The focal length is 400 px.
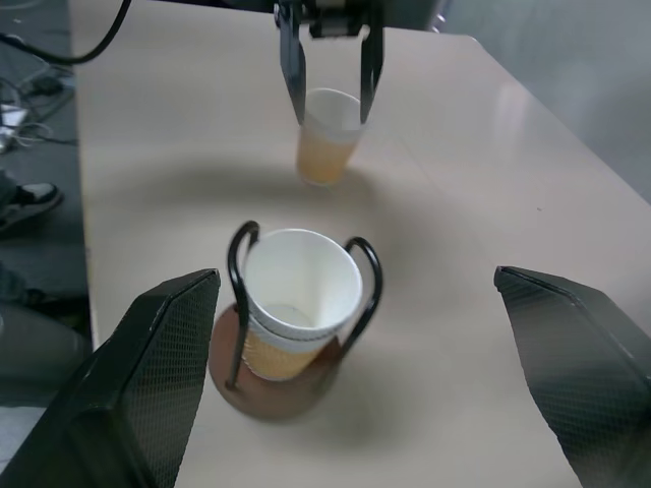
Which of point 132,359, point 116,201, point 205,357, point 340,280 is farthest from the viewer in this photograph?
point 116,201

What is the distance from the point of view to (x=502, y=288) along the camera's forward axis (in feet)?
0.327

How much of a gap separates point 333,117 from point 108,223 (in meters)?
0.235

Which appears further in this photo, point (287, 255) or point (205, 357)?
point (287, 255)

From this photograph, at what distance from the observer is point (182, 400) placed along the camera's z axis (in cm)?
7.6

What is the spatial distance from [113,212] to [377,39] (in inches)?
10.71

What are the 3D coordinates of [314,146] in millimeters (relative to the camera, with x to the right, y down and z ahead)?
(-6, -100, 415)

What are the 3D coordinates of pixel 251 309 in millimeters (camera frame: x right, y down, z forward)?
(-38, 36, 221)

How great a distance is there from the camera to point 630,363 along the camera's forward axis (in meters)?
0.061

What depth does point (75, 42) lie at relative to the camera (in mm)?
501

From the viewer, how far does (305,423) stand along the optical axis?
292 millimetres

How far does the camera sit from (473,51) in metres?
0.865

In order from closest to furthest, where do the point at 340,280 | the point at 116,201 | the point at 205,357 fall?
the point at 205,357 < the point at 340,280 < the point at 116,201

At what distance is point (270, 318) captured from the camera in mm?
214

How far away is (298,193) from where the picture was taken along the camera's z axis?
0.440m

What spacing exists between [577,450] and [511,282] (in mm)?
37

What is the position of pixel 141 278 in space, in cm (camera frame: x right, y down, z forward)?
(-14.9, 2.8, 33.2)

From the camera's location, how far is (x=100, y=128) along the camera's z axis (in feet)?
1.402

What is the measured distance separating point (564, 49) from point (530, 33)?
0.336ft

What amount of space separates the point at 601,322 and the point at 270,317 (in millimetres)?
166

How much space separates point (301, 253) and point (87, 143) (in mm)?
296

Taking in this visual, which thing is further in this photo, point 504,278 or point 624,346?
point 504,278

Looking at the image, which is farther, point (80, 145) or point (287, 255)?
point (80, 145)
